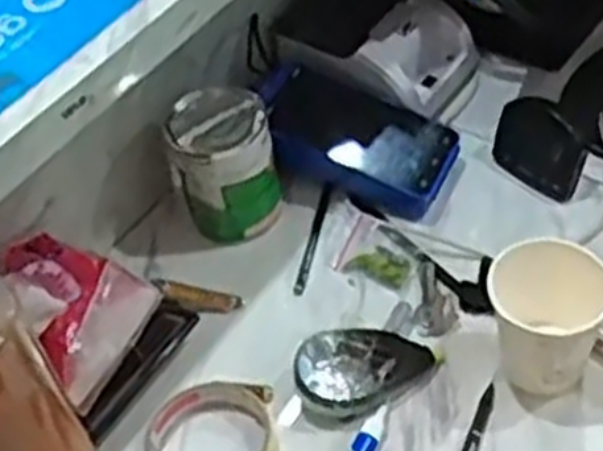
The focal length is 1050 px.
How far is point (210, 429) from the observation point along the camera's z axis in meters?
0.724

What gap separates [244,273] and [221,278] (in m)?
0.018

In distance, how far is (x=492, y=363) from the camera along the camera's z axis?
721 millimetres

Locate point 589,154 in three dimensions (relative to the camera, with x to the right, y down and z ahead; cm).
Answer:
(23.6, -5.8, 84.5)

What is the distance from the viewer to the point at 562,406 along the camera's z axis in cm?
71.2

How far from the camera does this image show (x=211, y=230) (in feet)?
2.722

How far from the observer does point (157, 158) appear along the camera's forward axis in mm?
825

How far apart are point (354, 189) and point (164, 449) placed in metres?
0.247

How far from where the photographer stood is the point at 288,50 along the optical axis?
2.936 feet

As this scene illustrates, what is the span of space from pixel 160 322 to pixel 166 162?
0.136 metres

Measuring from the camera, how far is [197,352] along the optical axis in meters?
0.762

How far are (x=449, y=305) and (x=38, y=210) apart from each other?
0.303 meters

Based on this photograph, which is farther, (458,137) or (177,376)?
(458,137)

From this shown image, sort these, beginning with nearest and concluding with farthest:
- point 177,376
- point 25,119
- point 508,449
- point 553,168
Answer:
1. point 25,119
2. point 508,449
3. point 177,376
4. point 553,168

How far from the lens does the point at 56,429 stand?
1.985 ft

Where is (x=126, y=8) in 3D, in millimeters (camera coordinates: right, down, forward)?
(-103, -128, 628)

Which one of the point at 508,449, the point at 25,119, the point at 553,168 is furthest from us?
the point at 553,168

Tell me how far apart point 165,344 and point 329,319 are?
116mm

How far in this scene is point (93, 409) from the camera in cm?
71.7

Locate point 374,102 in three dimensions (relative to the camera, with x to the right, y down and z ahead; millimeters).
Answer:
(60, -103, 868)

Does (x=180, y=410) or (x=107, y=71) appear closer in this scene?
(x=107, y=71)

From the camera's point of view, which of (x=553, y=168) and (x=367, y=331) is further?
(x=553, y=168)

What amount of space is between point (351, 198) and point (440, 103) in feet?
0.409
